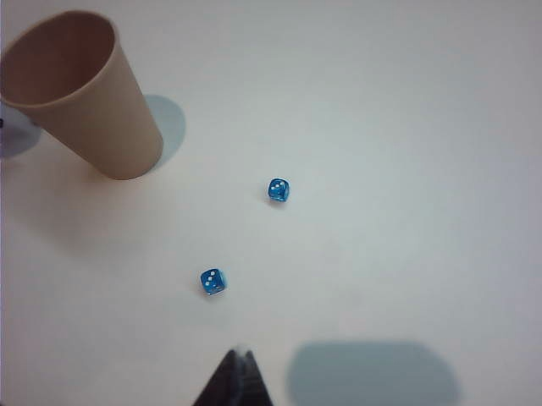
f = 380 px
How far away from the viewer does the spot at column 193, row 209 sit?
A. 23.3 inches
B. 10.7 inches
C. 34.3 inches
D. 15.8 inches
B
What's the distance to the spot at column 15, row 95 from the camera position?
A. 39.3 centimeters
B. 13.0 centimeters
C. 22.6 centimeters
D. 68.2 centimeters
C
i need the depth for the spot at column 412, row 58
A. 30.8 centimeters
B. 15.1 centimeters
A
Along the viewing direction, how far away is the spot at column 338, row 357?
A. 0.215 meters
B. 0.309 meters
A
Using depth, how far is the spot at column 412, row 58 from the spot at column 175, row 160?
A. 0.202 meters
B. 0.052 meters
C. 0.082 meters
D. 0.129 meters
A
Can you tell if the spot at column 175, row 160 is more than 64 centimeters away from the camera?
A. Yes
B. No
B
